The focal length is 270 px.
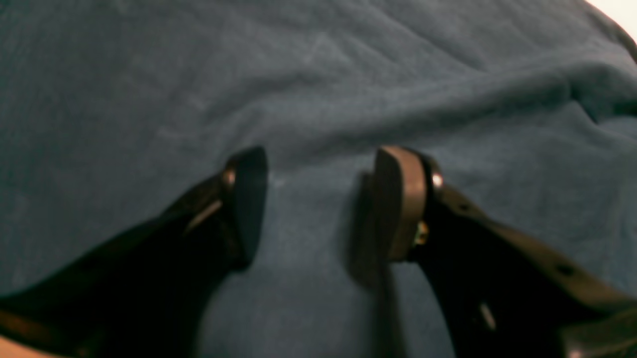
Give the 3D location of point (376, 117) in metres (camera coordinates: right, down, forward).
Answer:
(0.027, -0.033, 0.137)

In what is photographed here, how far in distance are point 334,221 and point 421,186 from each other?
57mm

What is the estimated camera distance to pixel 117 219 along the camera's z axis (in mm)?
118

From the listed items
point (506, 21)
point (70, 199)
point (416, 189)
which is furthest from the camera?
point (506, 21)

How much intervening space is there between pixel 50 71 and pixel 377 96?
0.155m

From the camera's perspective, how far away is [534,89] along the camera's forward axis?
0.150 m

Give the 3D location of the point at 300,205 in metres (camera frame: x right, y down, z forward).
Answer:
(-0.011, 0.011, 0.131)

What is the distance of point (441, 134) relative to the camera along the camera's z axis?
145 mm

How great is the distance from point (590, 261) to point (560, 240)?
0.76 inches

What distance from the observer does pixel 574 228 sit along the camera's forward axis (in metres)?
0.144

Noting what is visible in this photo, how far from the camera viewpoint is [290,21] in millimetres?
141

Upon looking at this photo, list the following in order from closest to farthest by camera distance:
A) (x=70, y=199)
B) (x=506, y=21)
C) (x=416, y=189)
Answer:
1. (x=416, y=189)
2. (x=70, y=199)
3. (x=506, y=21)

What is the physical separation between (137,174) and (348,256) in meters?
0.104

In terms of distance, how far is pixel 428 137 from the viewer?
14.3 cm

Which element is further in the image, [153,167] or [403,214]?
[153,167]

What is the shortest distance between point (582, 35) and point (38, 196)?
0.307m

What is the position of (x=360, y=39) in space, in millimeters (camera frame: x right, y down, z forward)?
(20, -77, 145)

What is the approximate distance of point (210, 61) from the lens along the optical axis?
0.435ft

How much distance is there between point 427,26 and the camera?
15.2 centimetres

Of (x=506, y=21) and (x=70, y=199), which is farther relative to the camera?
(x=506, y=21)

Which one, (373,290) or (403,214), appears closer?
(403,214)

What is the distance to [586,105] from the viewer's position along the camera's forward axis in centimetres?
15.8

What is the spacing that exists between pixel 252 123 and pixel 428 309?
0.123 meters
